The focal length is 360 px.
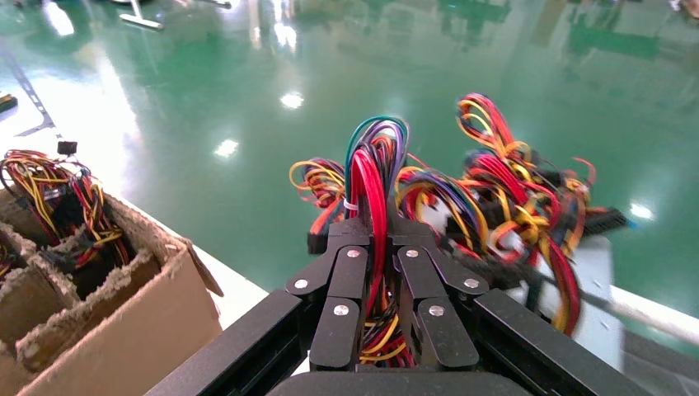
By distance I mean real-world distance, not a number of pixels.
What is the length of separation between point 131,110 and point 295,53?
143.2cm

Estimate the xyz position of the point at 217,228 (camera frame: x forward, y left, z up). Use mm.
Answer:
(1669, 628, -125)

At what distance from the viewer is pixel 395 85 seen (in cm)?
281.2

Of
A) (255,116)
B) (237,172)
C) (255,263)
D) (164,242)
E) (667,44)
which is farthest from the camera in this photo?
(667,44)

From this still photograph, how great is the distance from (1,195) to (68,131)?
7.097 feet

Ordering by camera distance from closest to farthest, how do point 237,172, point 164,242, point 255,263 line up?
point 164,242 < point 255,263 < point 237,172

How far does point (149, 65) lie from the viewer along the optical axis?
2814 mm

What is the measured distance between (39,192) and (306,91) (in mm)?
2374

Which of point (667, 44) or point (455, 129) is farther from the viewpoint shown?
point (667, 44)

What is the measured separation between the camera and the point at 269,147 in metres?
2.139

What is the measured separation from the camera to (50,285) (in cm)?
41.4

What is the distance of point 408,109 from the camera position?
2.552m

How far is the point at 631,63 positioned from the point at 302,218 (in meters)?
3.084

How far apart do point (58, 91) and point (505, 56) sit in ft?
11.790

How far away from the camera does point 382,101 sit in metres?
2.612

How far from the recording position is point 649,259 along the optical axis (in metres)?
1.544

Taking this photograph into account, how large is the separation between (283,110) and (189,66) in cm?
103.7

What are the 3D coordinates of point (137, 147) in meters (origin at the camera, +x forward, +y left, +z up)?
(2.057, 1.238, 0.315)

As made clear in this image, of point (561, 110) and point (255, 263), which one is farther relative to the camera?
point (561, 110)

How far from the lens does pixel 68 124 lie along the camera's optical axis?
7.161ft

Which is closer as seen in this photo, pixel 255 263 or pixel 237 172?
pixel 255 263

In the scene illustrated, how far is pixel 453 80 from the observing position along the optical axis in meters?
2.923

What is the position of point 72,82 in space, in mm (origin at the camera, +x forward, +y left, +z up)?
(2553, 2004, 854)
